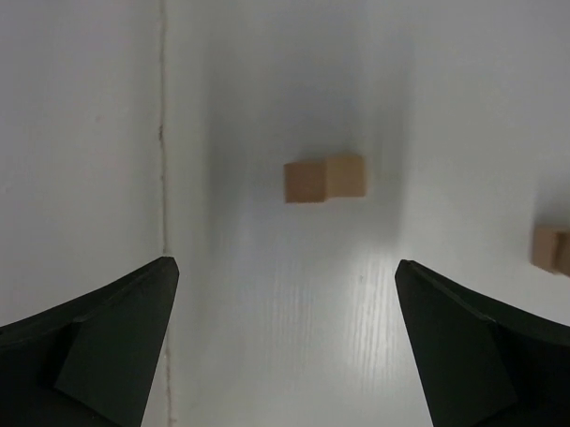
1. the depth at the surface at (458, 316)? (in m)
About 0.096 metres.
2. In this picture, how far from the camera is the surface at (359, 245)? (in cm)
About 29.6 centimetres.
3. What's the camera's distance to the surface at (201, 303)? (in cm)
About 32.3 centimetres.
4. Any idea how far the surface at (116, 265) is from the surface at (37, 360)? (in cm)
About 27.8 centimetres.
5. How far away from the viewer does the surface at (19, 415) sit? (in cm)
About 6.6 centimetres.
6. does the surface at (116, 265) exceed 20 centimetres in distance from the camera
Yes.
